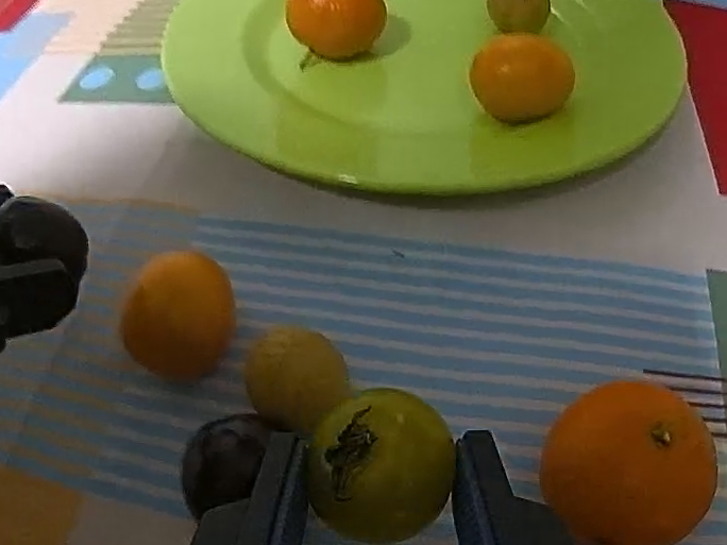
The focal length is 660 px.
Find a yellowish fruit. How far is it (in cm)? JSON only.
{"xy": [296, 371], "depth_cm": 15.1}
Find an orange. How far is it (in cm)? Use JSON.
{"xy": [626, 457], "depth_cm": 12.4}
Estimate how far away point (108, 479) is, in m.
0.155
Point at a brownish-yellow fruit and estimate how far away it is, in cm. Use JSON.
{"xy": [520, 6], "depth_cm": 25.5}
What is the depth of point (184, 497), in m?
0.140
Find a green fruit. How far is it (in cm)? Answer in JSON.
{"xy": [378, 462], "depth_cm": 10.9}
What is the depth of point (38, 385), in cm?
17.2
